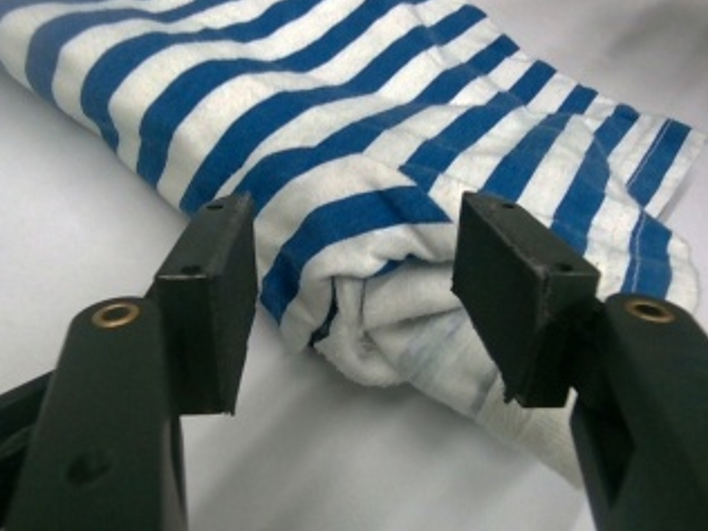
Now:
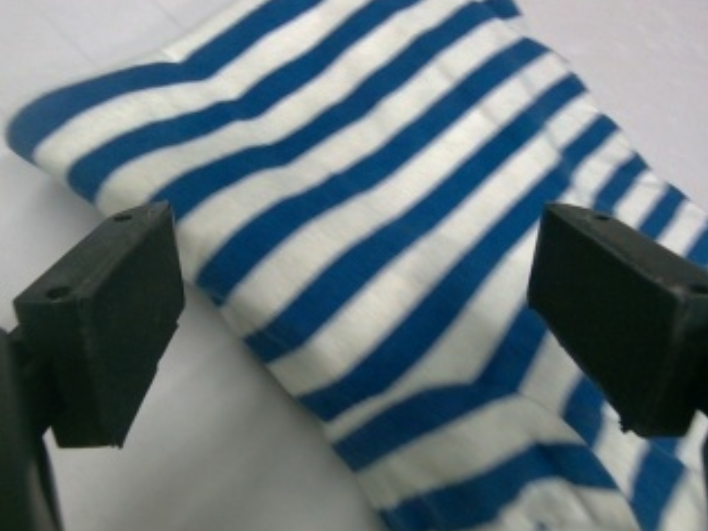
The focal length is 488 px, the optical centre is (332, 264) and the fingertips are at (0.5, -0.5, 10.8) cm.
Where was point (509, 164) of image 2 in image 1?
[374, 26]
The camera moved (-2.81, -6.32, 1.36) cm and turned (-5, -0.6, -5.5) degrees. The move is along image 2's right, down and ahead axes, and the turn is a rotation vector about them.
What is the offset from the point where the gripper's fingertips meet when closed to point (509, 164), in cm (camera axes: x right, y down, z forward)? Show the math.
Match in image 1: (374, 26)
Lens distortion: small
Without the rotation = (374, 26) rotated by (5, 0.6, 5.5) degrees = (407, -24)
Shift in y = -24 - 164 = -188 px
Pixels from centre = -24 - 264 = -288 px
Depth = (focal length · move down - pixels from centre · move ahead) / shift = (488 · (-6.32) - (-288) · 1.36) / (-188) = (-3084.16 - (-391.68)) / (-188) = -2692.48 / (-188) = 14.3 cm
Right of the camera = (x - centre x) · depth / focal length = (509 - 332) · 14.3 / 488 = 5.2 cm
Down from the camera = (y - centre y) · depth / focal length = (164 - 264) · 14.3 / 488 = -2.9 cm
Offset = (right, down, depth) - fingertips = (5.2, -2.9, 14.3) - (0.5, -0.5, 10.8) = (4.7, -2.4, 3.5) cm
Between the fingers? no
